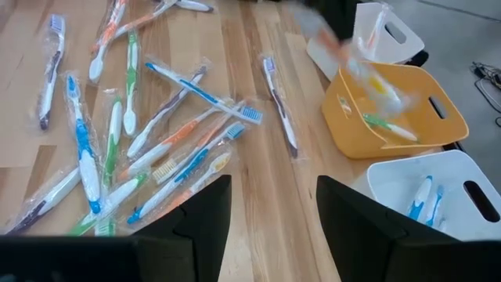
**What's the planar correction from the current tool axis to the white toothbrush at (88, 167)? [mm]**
left by 174 mm and down by 57 mm

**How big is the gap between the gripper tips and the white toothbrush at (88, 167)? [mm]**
roughly 225 mm

